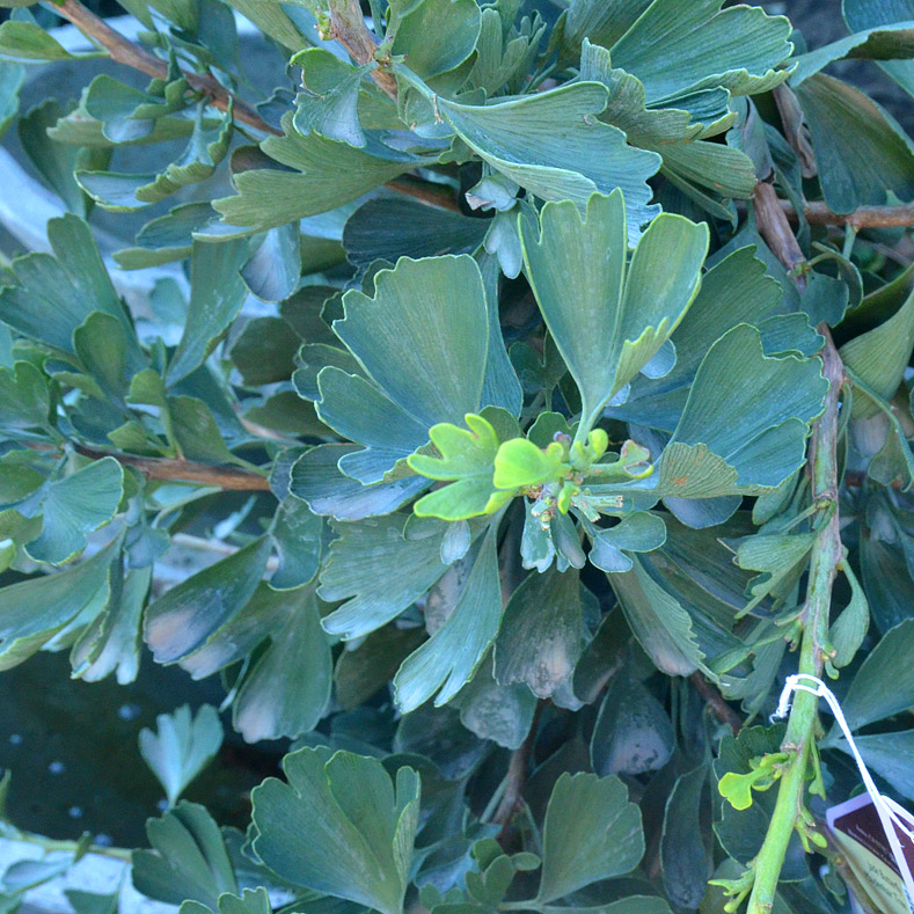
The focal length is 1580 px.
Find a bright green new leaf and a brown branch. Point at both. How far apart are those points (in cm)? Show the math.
Bright green new leaf: pixel (466, 466), depth: about 35.3 cm
Brown branch: pixel (153, 61), depth: about 53.7 cm
Offset in the image plane: about 17.1 cm
Depth offset = 53.7 - 35.3 = 18.4 cm
Straight-line distance = sqrt(offset in the image plane^2 + depth offset^2) = sqrt(17.1^2 + 18.4^2) = 25.1 cm
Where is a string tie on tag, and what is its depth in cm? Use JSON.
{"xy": [845, 728], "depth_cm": 43.3}
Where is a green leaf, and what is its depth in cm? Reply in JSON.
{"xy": [611, 289], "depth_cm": 37.8}
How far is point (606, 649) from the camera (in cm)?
53.4
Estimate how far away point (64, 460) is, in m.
0.510
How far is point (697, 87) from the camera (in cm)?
42.7
